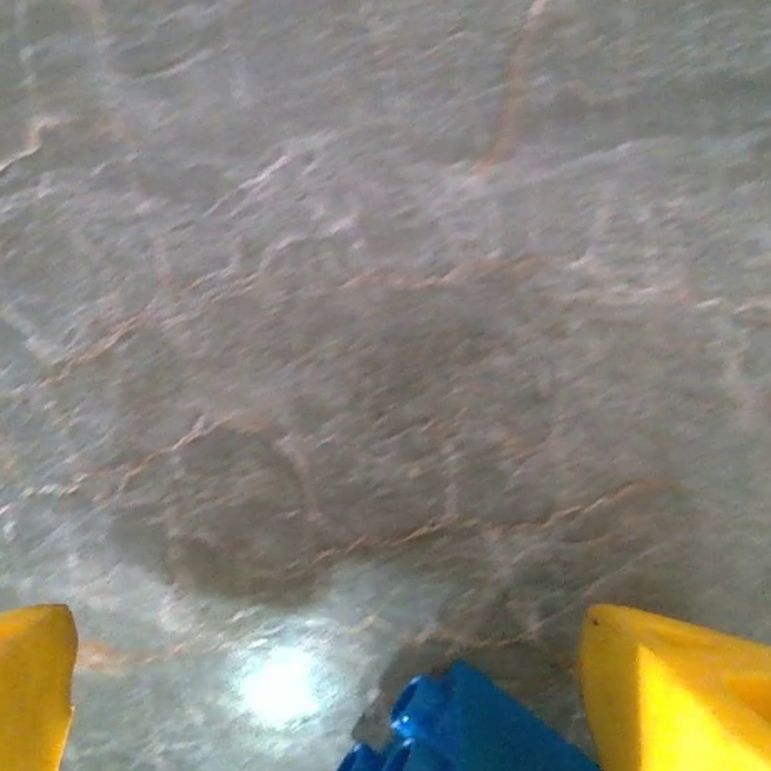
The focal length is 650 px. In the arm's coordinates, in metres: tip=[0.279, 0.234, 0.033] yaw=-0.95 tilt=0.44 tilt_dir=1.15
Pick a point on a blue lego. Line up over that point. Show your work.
Blue lego: pixel (464, 740)
Going straight down, the gripper lands at: (351, 592)
Error right in the picture ~ 0.019 m
Error up in the picture ~ -0.013 m
Picture right, in the arm's axes = (cos(yaw), sin(yaw)) = (cos(-0.95), sin(-0.95)) = (0.582, -0.813)
Picture up, in the arm's axes = (-sin(yaw), cos(yaw)) = (0.813, 0.582)
Move = error right * picture right + error up * picture up = 0.019 * (0.582, -0.813) + (-0.013) * (0.813, 0.582) = (0.000, -0.023) m
Goal = tip + move = (0.279, 0.234) + (0.000, -0.023) = (0.279, 0.211) m
Distance to move = sqrt(0.000**2 + (-0.023)**2) = 0.023 m
Lined up already (within 0.02 m)? 0.023 >= 0.02, so no
